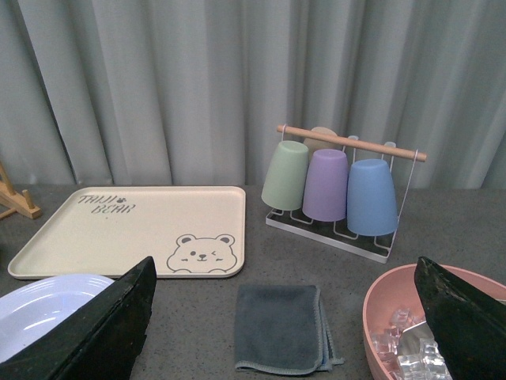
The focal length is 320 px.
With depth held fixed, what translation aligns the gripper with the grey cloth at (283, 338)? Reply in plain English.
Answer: The alignment correction needed for the grey cloth at (283, 338) in the gripper's frame is 0.029 m right and 0.282 m down.
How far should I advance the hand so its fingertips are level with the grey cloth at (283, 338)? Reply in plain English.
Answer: Only counting the approach direction, the grey cloth at (283, 338) is forward of the fingertip plane by 0.173 m.
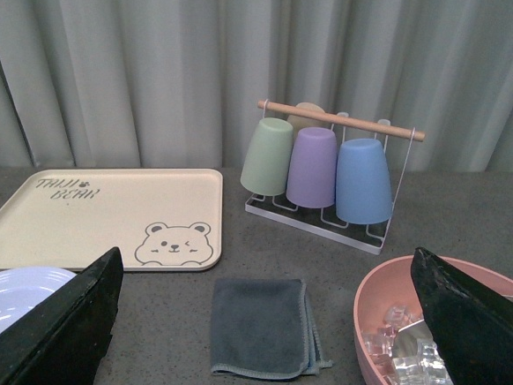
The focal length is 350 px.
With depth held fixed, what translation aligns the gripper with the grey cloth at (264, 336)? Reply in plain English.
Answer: The alignment correction needed for the grey cloth at (264, 336) in the gripper's frame is 0.029 m right and 0.281 m down.
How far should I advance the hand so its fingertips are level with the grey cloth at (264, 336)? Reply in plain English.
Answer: Only counting the approach direction, the grey cloth at (264, 336) is forward of the fingertip plane by 0.175 m.
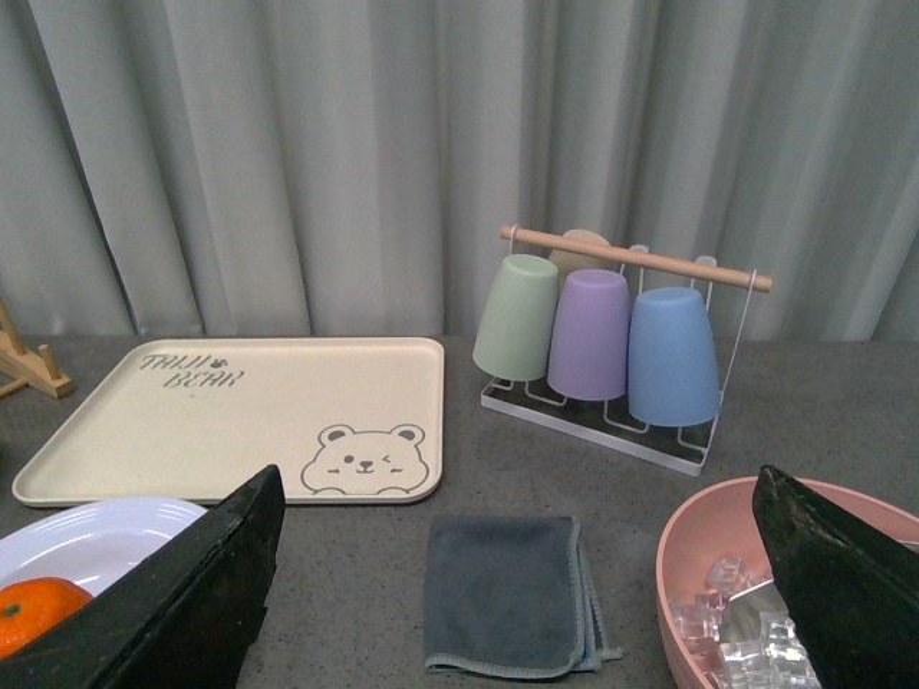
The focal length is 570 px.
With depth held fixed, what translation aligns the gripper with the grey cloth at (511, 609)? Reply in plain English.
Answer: The alignment correction needed for the grey cloth at (511, 609) in the gripper's frame is 0.027 m right and 0.283 m down.
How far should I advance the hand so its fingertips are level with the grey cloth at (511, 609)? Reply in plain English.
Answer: Only counting the approach direction, the grey cloth at (511, 609) is forward of the fingertip plane by 0.177 m.
